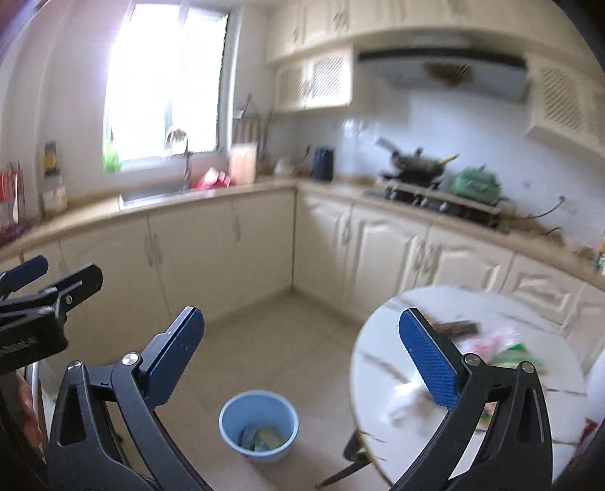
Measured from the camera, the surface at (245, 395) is 23.8 inches away.
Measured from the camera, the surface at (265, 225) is 50.8 inches away.
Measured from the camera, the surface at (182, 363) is 3.2 inches away.
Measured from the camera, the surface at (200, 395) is 31.7 inches away.
